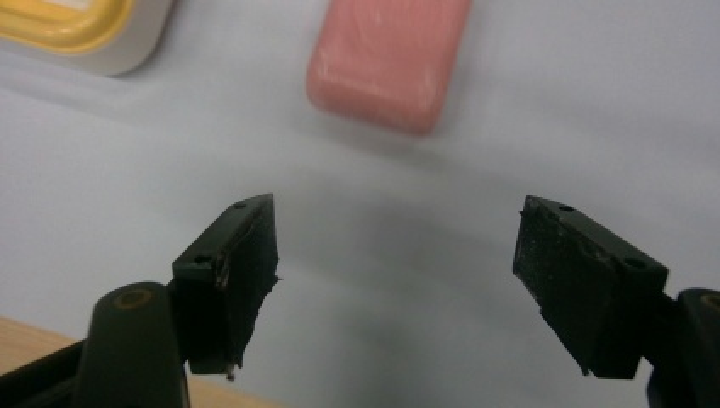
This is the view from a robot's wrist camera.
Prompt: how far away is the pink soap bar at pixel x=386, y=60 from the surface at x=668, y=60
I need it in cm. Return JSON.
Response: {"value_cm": 12.8}

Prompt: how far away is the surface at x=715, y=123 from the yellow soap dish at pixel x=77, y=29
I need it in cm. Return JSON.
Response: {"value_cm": 25.3}

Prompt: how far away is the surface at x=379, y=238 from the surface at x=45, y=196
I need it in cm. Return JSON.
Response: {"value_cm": 14.7}

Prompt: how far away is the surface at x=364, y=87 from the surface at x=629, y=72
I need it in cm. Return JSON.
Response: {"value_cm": 12.0}

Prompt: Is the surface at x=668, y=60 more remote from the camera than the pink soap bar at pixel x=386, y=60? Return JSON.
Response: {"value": true}

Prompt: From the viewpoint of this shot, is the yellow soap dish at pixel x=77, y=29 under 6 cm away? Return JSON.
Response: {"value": false}

